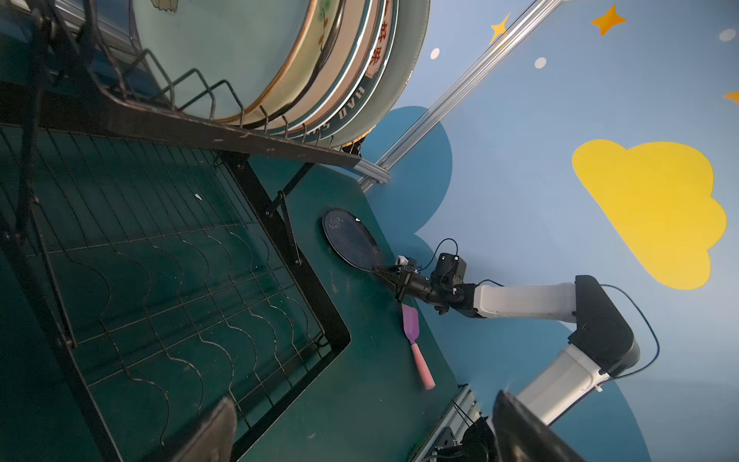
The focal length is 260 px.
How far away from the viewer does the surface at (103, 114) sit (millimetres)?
123 millimetres
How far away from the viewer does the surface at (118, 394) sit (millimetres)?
246 millimetres
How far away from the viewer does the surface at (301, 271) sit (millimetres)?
453 millimetres
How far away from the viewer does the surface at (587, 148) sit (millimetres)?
640 millimetres
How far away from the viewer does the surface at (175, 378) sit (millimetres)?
282 millimetres
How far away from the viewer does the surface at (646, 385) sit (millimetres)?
567 millimetres
